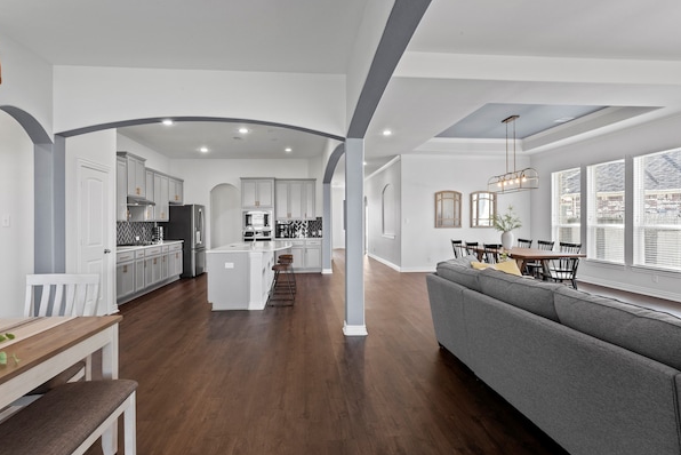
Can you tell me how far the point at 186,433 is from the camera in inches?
83.0

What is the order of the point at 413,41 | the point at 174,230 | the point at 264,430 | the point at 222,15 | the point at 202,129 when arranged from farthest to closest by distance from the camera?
1. the point at 174,230
2. the point at 202,129
3. the point at 413,41
4. the point at 222,15
5. the point at 264,430

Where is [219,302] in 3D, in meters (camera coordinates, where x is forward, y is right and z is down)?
(5.10, -1.75, 1.09)

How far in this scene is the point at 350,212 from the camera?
411cm

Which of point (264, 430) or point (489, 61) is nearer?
point (264, 430)

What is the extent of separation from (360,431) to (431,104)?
13.1 feet

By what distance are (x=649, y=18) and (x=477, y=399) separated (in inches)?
146

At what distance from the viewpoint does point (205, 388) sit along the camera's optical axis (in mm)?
2706

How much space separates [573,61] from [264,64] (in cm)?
349

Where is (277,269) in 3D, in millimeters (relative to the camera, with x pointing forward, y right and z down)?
(5680, -1025, 678)

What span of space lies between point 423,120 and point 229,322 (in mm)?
4027

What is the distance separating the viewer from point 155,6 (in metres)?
2.86

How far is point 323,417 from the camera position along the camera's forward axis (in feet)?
7.49

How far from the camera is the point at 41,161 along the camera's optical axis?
397 centimetres

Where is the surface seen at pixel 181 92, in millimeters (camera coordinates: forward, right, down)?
(4003, -1800, -1526)

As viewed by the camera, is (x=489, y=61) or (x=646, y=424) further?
(x=489, y=61)

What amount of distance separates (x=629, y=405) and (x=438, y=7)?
3071 millimetres

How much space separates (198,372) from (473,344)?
2.28 m

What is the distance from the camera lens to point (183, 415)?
231 centimetres

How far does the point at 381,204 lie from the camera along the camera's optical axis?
10.9m

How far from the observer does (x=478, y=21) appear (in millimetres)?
3248

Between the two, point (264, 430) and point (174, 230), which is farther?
point (174, 230)

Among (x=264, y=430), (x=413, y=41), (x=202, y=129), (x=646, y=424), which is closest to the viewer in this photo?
(x=646, y=424)
